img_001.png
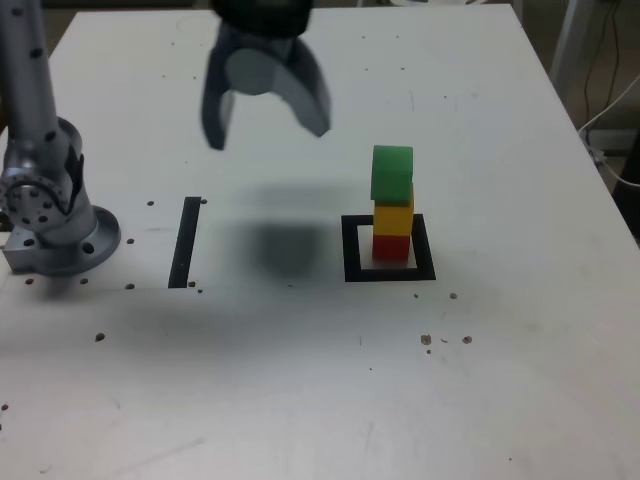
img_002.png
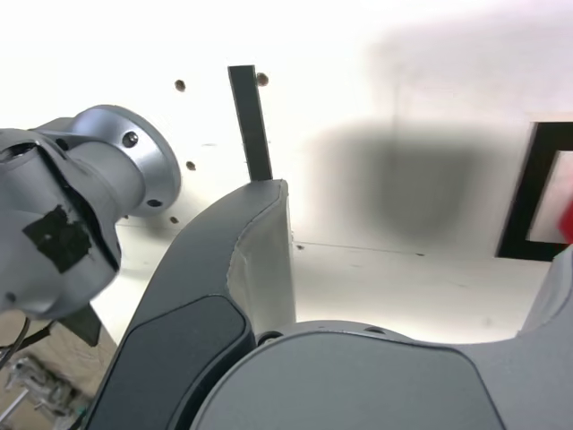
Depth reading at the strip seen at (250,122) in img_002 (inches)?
10.1 inches
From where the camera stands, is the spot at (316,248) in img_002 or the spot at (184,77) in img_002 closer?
The spot at (184,77) in img_002
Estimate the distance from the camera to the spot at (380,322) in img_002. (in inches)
13.5 inches
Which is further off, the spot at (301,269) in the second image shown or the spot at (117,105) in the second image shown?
The spot at (301,269) in the second image shown
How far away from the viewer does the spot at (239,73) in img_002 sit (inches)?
9.4 inches
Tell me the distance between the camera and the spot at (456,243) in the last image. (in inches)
10.5 inches
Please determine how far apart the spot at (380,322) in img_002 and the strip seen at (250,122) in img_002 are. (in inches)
9.0 inches
